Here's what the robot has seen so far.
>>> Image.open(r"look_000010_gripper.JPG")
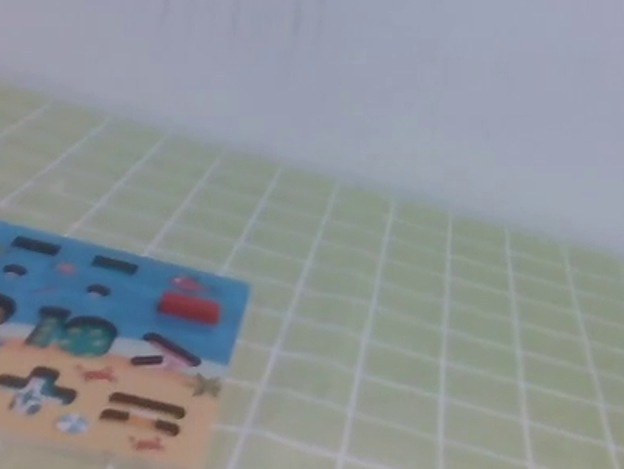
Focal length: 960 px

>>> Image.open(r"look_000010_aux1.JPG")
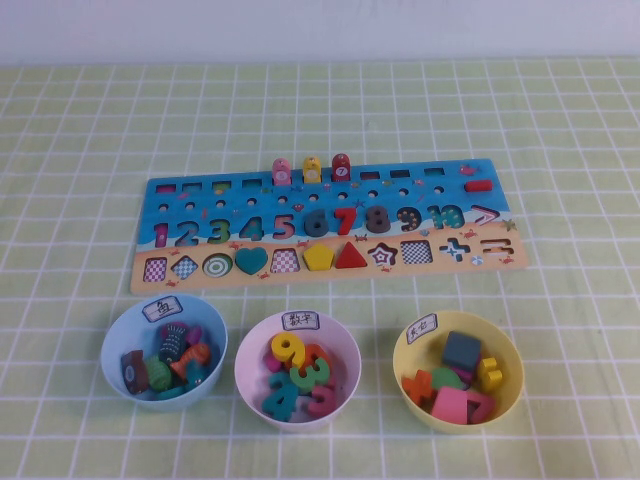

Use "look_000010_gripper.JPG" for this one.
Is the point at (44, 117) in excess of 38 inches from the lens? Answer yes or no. No
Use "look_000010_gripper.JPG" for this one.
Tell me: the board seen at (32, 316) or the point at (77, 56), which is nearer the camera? board seen at (32, 316)
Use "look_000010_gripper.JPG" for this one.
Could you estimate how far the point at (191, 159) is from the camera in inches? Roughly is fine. 30
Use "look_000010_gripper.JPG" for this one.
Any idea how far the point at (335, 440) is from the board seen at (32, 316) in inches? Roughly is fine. 7
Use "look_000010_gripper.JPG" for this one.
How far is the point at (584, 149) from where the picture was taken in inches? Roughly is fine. 30
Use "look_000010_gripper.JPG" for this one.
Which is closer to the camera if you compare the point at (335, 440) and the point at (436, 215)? point at (335, 440)
